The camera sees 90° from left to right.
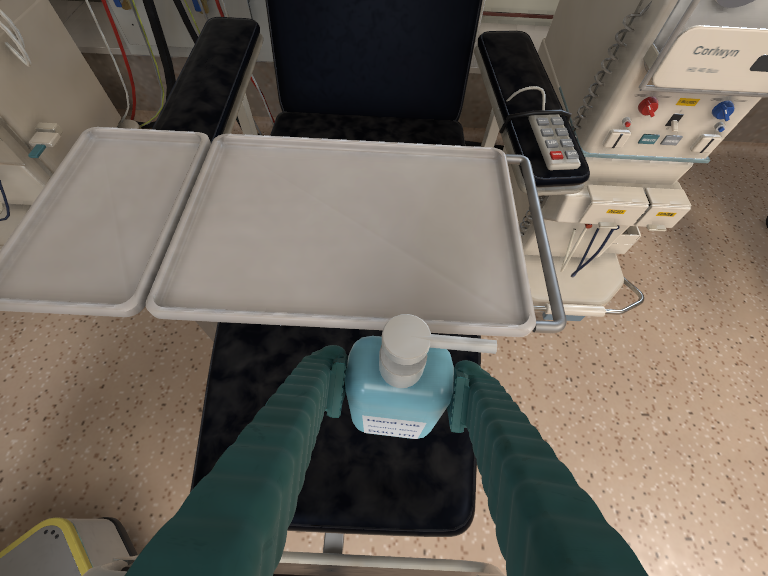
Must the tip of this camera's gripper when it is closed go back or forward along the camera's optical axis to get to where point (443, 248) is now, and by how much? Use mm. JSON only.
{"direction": "forward", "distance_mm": 268}

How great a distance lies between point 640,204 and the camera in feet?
3.41

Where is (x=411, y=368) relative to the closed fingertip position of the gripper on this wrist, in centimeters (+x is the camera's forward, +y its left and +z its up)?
(-6.0, -0.6, 2.6)

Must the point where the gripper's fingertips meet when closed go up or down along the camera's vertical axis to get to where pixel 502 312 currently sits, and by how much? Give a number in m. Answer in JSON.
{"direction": "up", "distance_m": 0.042}

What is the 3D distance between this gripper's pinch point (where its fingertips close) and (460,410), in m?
0.06

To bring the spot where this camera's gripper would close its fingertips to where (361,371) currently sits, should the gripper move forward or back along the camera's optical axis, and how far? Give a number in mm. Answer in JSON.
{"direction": "back", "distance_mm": 37}

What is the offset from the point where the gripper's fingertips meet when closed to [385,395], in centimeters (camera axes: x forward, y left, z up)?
(-4.1, 0.9, 0.4)

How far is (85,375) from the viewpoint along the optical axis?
131.8cm

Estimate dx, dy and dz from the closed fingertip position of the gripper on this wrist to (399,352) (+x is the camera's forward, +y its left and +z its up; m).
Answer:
(-0.084, 0.002, 0.039)

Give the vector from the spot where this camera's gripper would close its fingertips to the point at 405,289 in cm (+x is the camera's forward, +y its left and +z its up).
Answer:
(23.0, -1.9, 7.3)

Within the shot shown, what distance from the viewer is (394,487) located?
64.6 cm

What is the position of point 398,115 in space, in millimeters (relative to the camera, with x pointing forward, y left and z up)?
(1173, -44, 527)

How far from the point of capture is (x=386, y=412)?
0.889ft

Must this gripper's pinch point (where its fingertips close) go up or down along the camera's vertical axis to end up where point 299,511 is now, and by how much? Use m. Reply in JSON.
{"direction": "down", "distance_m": 0.290}

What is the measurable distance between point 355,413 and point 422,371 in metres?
0.08

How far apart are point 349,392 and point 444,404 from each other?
0.211 feet

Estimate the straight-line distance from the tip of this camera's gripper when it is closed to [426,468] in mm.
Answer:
442

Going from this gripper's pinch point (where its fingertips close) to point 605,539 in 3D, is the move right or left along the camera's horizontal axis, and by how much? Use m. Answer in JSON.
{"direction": "right", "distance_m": 0.043}

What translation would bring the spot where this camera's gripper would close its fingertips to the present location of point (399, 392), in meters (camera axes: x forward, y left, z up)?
(-0.042, 0.000, 0.006)

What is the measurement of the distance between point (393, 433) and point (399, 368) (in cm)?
12.6
